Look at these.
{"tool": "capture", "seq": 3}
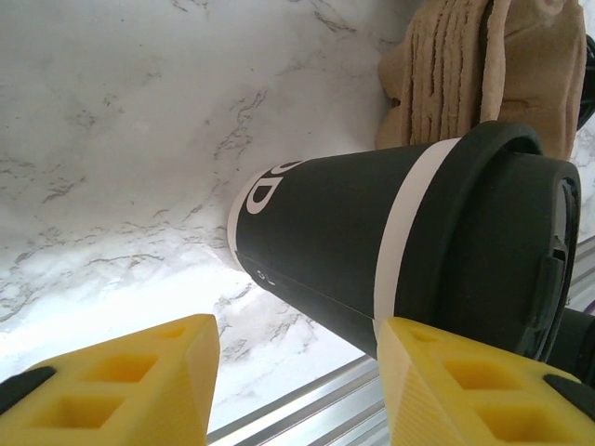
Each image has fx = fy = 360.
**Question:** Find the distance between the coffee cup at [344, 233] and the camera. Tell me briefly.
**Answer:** Roughly 10.7 cm.

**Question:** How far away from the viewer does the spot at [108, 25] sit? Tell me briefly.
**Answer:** I'd estimate 14.1 cm.

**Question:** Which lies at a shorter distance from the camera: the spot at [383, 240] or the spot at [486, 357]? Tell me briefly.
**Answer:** The nearer one is the spot at [486, 357].

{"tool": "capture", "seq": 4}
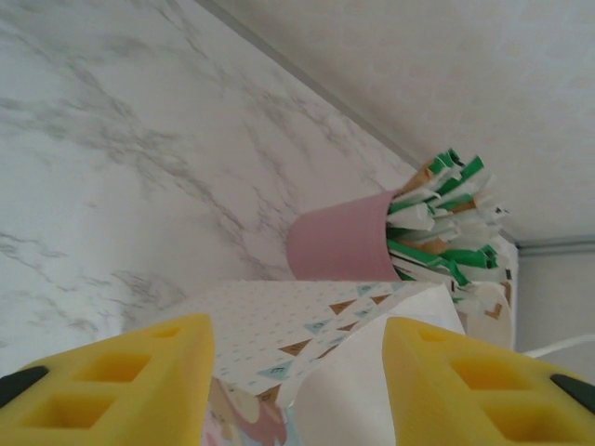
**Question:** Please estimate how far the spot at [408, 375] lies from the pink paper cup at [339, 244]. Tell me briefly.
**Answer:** Somewhere around 31.6 cm.

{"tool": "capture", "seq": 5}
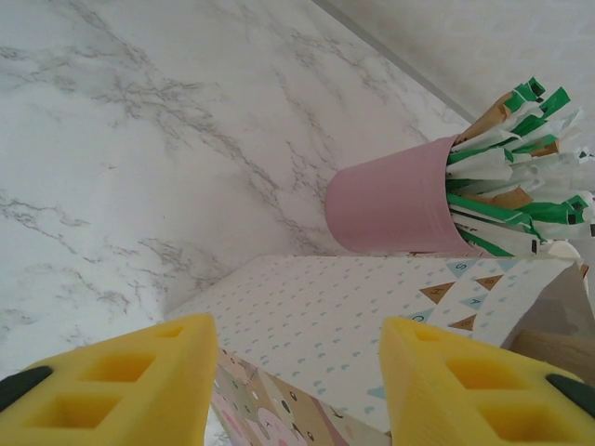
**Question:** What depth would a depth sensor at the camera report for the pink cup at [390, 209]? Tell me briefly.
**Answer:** Roughly 34.2 cm.

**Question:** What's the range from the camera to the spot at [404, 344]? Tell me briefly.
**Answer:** Roughly 7.5 cm from the viewpoint.

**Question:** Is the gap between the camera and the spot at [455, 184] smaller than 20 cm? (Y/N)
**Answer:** N

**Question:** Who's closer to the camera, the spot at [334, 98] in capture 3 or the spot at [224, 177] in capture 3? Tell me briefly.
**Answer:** Going with the spot at [224, 177] in capture 3.

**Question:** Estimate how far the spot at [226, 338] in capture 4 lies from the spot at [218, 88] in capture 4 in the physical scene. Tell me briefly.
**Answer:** Approximately 31.9 cm.

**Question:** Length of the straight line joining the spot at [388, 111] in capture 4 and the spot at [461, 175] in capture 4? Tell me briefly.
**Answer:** About 29.1 cm, straight-line.

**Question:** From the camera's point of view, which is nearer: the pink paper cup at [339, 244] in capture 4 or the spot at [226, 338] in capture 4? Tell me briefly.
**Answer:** The spot at [226, 338] in capture 4 is nearer.

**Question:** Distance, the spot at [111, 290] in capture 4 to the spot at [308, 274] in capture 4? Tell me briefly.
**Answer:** approx 21.8 cm

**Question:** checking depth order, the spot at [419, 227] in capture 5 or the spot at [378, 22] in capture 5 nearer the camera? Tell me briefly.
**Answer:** The spot at [419, 227] in capture 5 is nearer the lens.

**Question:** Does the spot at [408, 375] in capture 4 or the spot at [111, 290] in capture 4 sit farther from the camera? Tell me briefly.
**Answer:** The spot at [111, 290] in capture 4.

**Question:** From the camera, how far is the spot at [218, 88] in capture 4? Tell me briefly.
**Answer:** Close to 43.6 cm.

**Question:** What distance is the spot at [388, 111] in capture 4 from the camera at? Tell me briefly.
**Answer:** That's 57.9 cm.

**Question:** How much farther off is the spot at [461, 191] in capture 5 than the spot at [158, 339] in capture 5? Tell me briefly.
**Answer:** 21.6 cm more distance.

